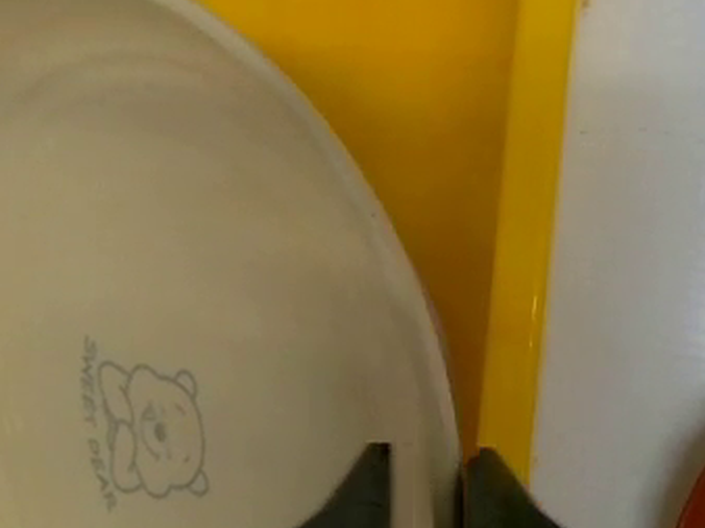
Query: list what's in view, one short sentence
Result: A cream dish with a bear print, a yellow tray or bin, dark gripper tips, a pale surface and a bit of something red at the edge.
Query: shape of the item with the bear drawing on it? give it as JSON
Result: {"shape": "round"}
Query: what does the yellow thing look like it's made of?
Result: Plastic, by the look of it
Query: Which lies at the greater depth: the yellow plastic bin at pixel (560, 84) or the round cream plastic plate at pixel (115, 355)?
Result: round cream plastic plate
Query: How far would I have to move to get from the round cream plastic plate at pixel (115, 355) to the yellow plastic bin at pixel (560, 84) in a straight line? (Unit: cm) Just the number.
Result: 12.4
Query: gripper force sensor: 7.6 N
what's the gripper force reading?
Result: 7.6 N
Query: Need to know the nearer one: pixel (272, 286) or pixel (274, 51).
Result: pixel (272, 286)
